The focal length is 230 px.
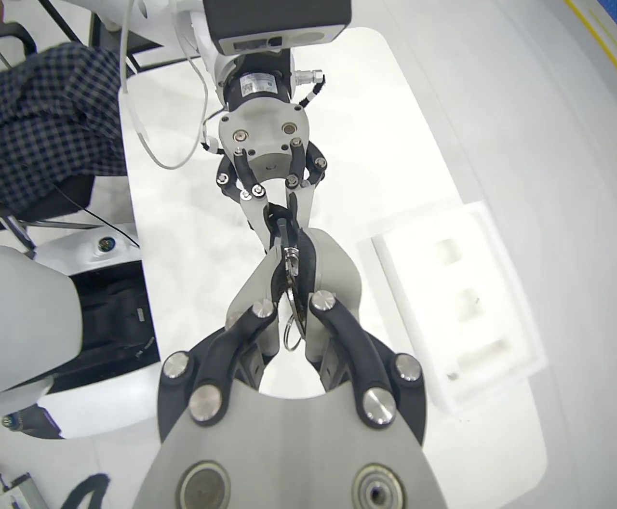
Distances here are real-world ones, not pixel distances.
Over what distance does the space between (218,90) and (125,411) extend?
2.671 ft

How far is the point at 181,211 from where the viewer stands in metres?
0.42

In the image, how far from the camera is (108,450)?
2.847ft

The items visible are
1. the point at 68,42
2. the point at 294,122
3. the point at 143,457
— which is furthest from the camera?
the point at 143,457

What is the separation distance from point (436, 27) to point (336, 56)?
4.481 feet

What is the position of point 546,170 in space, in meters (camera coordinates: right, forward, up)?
(1.295, 1.098, 0.396)

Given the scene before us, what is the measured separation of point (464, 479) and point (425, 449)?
0.311 ft

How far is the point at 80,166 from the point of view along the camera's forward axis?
1.741ft

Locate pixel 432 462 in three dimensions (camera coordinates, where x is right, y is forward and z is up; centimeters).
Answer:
(22.3, 35.8, -36.7)

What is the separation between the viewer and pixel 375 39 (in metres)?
0.51

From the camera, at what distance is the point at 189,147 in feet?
1.44

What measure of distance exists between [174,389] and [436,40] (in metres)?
1.88

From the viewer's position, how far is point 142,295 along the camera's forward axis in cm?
70.1

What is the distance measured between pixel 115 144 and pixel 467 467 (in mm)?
1012

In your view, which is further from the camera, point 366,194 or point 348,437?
point 366,194

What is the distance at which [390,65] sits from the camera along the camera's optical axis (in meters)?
0.50

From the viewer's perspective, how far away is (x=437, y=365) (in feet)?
1.15

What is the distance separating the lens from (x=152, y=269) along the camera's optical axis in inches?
15.72

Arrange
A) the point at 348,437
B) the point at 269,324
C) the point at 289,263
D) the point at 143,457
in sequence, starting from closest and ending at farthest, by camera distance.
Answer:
1. the point at 348,437
2. the point at 269,324
3. the point at 289,263
4. the point at 143,457

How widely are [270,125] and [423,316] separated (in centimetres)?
35.6

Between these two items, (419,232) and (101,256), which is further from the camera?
(101,256)

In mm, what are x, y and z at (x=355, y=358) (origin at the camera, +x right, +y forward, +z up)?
(16, 67, -33)
